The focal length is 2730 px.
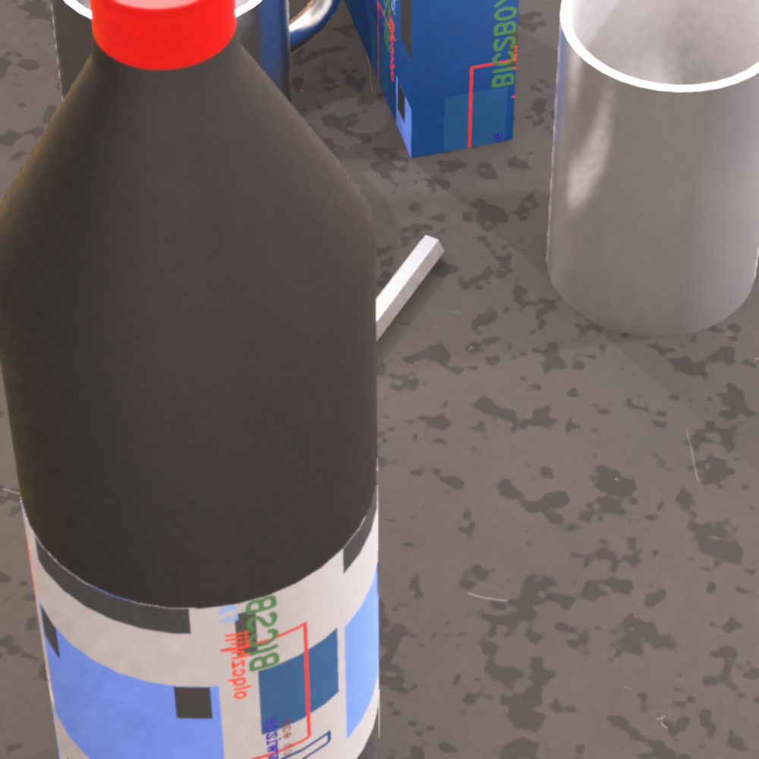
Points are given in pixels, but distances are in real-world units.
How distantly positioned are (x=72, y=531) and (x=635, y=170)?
0.296m

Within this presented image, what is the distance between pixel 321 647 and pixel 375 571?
2.8cm

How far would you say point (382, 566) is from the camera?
0.849m

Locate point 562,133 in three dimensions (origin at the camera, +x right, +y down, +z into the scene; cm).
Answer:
(5.9, -8.0, 88.4)

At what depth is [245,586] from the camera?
0.638 m

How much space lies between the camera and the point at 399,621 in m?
0.834

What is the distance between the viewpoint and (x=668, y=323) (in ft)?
2.997

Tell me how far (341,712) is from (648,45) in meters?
0.310

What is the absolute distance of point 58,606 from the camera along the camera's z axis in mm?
665

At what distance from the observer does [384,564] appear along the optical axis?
2.789ft

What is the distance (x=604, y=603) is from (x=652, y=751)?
0.057m

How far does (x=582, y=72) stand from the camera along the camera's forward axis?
2.803ft

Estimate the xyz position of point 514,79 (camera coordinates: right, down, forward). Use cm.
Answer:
(4.8, -10.6, 96.5)

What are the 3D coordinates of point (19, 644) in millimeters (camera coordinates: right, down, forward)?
(-110, 80, 829)

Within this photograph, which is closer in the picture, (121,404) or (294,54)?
(121,404)

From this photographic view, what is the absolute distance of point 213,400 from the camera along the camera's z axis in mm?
590

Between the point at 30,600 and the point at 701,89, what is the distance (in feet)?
0.853

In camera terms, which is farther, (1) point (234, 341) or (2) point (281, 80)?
(2) point (281, 80)

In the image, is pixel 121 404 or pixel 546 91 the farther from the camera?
pixel 546 91

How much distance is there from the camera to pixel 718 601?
83.9 centimetres

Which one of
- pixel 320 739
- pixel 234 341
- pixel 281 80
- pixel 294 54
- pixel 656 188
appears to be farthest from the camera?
pixel 294 54

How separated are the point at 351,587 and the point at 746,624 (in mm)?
205

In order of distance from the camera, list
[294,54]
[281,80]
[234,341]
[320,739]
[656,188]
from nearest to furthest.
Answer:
[234,341] < [320,739] < [656,188] < [281,80] < [294,54]
